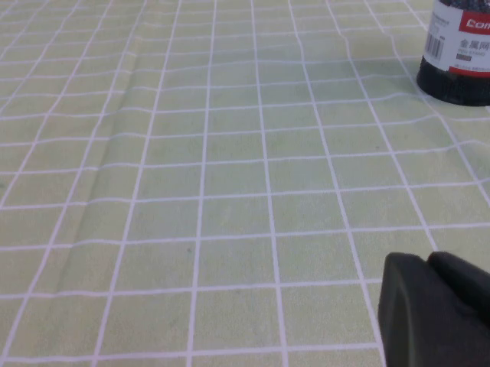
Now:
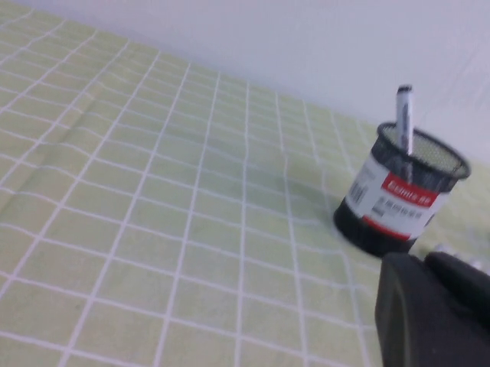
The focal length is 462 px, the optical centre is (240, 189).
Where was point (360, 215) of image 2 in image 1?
[445, 69]
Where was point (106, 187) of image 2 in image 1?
[176, 135]
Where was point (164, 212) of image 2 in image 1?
[238, 139]
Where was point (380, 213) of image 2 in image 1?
[467, 58]
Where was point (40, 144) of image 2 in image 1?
[104, 116]
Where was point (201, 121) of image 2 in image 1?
[245, 36]
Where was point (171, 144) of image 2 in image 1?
[223, 71]
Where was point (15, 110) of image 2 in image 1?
[72, 94]
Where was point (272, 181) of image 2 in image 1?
[338, 69]
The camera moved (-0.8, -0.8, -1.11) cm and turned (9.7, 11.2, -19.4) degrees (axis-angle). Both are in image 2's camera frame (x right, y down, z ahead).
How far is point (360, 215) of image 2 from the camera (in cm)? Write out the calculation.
Match in image 1: (445, 69)
Lens distortion: small
With the camera's turn undone = (445, 69) rotated by (-9.7, -11.2, 19.4) degrees = (356, 207)
Shift in y = 207 - 215 = -8 px, too small to triangulate
Depth by eye: about 43.7 cm
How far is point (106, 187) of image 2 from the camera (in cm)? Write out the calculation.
Match in image 1: (176, 135)
Lens distortion: small
With the camera's turn undone = (176, 135) rotated by (-9.7, -11.2, 19.4) degrees = (92, 177)
Shift in x = 92 - 106 = -14 px
Pixels from centre = 92 - 240 = -148 px
Depth = (focal length * move right - pixels from centre * move ahead) / shift = (462 * (-0.8) - (-148) * (-1.11)) / (-14) = (-369.6 - 164.28) / (-14) = -533.88 / (-14) = 38.1 cm
